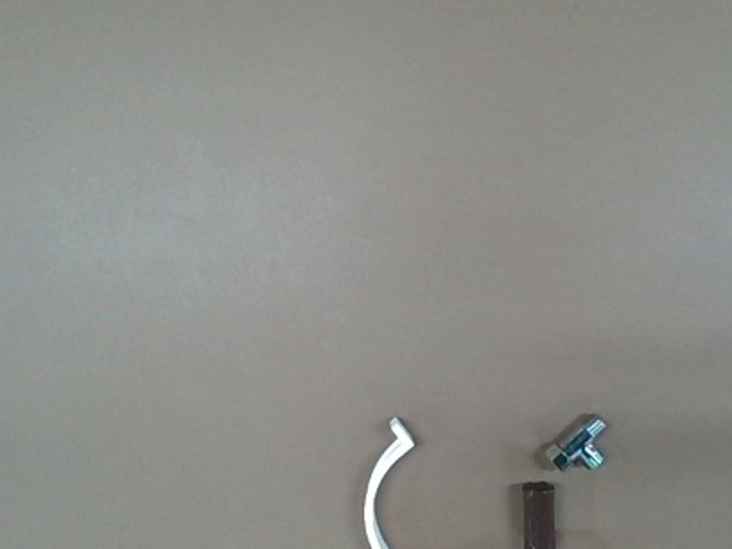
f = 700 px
Prompt: What is the distance between the camera and pixel (x=69, y=356)? [centimeters]
Response: 64.9 centimeters

Prompt: Tell me the distance from the viewpoint to pixel (x=302, y=478). [centimeters]
Response: 63.4 centimeters

Prompt: Checking: how far is pixel (x=302, y=478) from pixel (x=451, y=422)? [centimeters]
Response: 14.6 centimeters

Prompt: Tell me the distance between pixel (x=605, y=11) and pixel (x=648, y=440). [centimeters]
Response: 38.6 centimeters

Prompt: Tell me the distance from the camera to pixel (x=216, y=339). [centimeters]
Response: 63.9 centimeters

Prompt: Taking 20 centimeters as the threshold, is pixel (x=451, y=422) beyond it from the camera?
Response: yes

